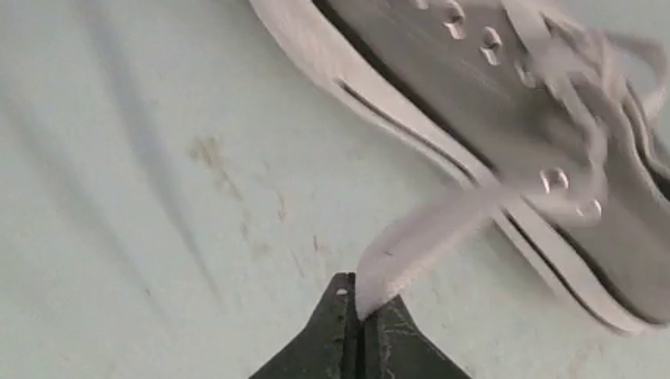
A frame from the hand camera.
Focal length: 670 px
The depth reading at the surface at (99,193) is twenty-three centimetres.
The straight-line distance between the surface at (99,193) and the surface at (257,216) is five centimetres.
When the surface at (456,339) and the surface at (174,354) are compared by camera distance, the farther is the surface at (456,339).
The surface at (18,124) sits twenty-two centimetres from the camera.
